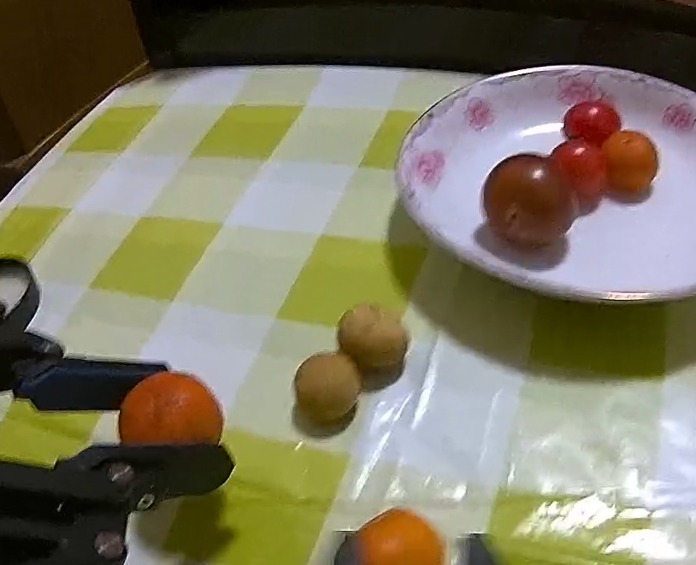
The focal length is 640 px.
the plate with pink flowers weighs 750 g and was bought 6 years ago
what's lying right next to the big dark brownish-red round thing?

a small red tomato

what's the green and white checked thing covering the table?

a tablecloth

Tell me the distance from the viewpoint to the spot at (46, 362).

0.182m.

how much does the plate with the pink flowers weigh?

750 g

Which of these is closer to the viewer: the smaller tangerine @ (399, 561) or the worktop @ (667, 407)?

The smaller tangerine.

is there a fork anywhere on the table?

no, there's no fork in view.

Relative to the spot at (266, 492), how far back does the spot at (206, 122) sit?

0.189m.

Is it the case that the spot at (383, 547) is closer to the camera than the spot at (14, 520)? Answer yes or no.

No.

